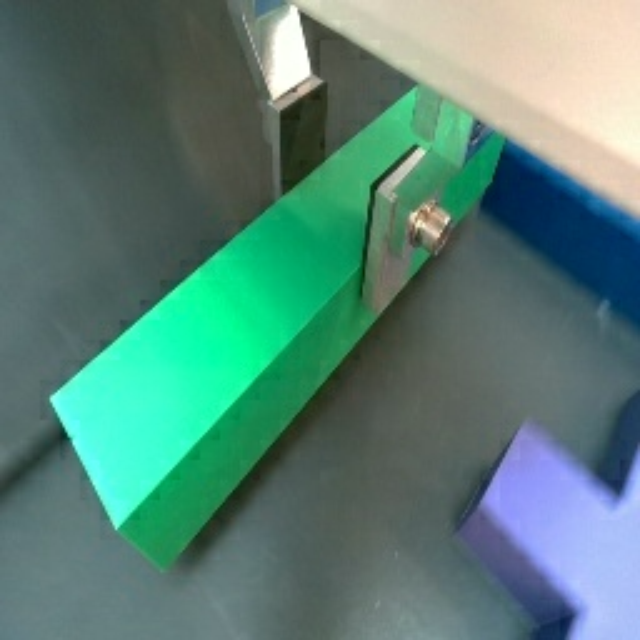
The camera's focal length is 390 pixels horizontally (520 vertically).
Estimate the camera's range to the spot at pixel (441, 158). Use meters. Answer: 0.122
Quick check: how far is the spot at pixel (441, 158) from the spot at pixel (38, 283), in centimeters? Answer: 15.3
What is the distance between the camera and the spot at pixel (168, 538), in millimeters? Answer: 128
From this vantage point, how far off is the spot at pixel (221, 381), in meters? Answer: 0.124
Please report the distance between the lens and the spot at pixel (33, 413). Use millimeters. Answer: 153
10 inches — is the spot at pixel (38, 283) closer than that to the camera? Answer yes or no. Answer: yes
